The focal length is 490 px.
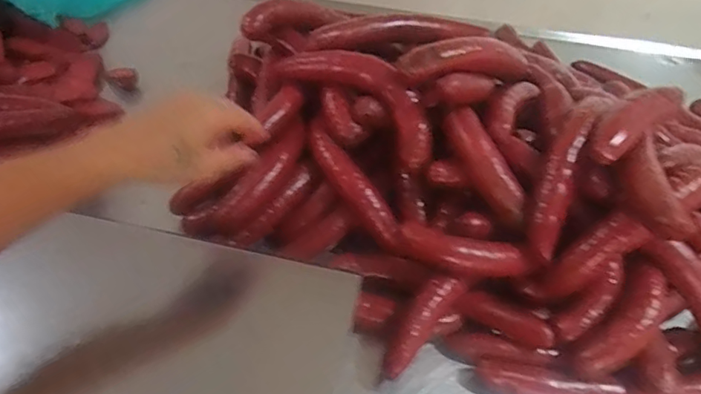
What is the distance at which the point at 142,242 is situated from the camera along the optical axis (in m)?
0.499

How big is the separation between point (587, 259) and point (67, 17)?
989 mm

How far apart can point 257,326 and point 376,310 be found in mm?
148

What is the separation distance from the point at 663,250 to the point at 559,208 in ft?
0.384

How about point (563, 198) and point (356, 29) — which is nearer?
point (563, 198)

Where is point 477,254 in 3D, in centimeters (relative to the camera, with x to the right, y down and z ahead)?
(13.4, 6.2, 53.7)

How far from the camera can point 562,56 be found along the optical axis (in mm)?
1169

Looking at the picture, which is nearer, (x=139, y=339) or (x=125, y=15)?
(x=139, y=339)

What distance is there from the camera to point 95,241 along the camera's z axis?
47.1cm

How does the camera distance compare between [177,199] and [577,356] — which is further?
[177,199]

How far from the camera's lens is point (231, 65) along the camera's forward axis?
76.0cm

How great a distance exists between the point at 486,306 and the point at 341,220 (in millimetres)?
195

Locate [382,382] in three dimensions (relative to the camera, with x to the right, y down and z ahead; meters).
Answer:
(0.033, 0.199, 0.524)

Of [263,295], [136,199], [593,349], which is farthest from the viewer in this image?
[136,199]

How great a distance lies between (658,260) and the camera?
1.777 feet

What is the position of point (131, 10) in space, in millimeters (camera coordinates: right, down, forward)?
(-475, -405, 1054)

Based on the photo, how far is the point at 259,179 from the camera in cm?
59.5

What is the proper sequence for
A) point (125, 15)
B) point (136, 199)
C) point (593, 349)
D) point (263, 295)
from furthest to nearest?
1. point (125, 15)
2. point (136, 199)
3. point (263, 295)
4. point (593, 349)

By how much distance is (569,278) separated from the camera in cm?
53.5

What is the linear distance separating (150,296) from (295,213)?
0.657 feet

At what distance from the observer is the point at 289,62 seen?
0.643 metres

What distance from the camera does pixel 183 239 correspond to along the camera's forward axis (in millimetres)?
523

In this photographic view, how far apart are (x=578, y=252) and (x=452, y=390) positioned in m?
0.195
